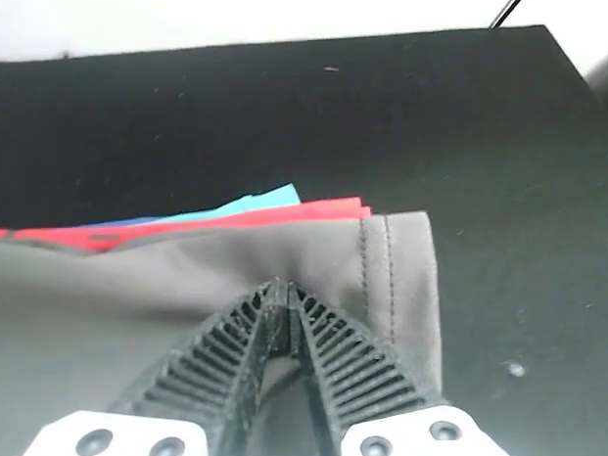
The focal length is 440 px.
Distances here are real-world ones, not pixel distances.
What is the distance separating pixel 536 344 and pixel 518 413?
0.127 feet

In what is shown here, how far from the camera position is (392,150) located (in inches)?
10.96

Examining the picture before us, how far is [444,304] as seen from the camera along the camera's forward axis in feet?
0.770

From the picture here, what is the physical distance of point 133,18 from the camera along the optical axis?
0.269m

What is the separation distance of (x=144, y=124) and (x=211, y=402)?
0.692 feet

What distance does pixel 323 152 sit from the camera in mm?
269

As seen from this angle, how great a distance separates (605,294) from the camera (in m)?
0.254

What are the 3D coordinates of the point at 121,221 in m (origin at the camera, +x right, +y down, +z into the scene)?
(-0.091, -0.003, 0.225)

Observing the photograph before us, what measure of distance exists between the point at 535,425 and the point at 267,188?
183 millimetres

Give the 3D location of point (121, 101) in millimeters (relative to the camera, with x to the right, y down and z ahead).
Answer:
(-105, -73, 261)

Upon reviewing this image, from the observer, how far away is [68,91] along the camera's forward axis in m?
0.257

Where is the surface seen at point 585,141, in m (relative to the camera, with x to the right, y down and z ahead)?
(0.203, -0.062, 0.312)

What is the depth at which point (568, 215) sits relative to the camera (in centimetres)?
27.7

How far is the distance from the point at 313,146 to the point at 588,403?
205 millimetres

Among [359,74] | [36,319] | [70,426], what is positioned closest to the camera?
[70,426]

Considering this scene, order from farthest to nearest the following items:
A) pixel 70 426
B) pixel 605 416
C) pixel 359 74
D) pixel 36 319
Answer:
pixel 359 74, pixel 605 416, pixel 36 319, pixel 70 426

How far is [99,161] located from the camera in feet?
0.790

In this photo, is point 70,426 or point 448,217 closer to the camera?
point 70,426

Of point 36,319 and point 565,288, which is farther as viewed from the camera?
point 565,288

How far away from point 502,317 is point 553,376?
0.038 m

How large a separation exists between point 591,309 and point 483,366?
0.082 meters

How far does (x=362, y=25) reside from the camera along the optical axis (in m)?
0.320
